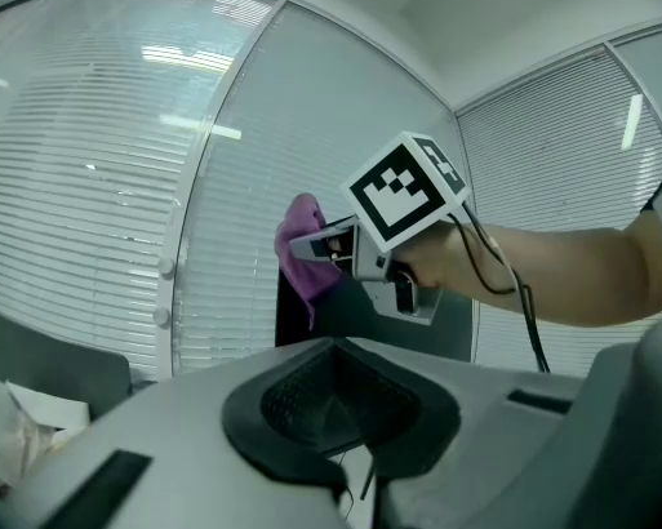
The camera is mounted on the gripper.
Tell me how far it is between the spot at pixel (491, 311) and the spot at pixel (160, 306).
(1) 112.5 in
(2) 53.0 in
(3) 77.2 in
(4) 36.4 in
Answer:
(2)
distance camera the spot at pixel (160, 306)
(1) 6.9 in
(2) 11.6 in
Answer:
(2)
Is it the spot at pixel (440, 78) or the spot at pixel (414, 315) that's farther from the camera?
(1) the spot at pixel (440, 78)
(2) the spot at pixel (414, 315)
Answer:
(1)
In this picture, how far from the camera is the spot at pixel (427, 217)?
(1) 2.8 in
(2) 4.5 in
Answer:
(2)
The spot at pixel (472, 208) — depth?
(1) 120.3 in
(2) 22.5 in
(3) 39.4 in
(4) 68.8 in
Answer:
(3)
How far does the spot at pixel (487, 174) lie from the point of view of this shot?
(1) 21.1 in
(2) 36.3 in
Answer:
(2)
